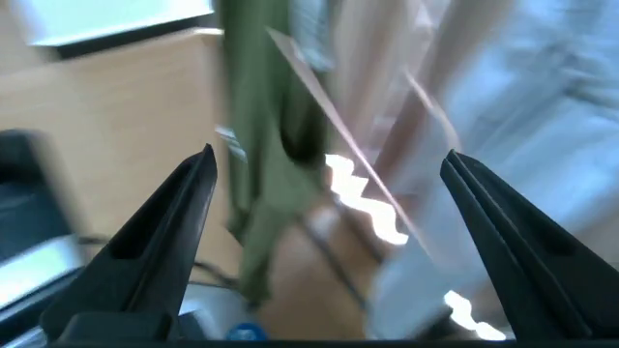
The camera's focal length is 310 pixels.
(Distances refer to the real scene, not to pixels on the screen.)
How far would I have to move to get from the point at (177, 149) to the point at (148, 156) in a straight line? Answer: Approximately 0.1 m.
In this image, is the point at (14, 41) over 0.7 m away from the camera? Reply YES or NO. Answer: YES.
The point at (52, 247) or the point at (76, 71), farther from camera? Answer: The point at (76, 71).
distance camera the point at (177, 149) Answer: Approximately 1.3 m.
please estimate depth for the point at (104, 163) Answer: Approximately 1.2 m.
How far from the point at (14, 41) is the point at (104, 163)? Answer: Approximately 0.9 m.
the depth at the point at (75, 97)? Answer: Approximately 1.4 m.
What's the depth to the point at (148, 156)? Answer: Approximately 1.2 m.
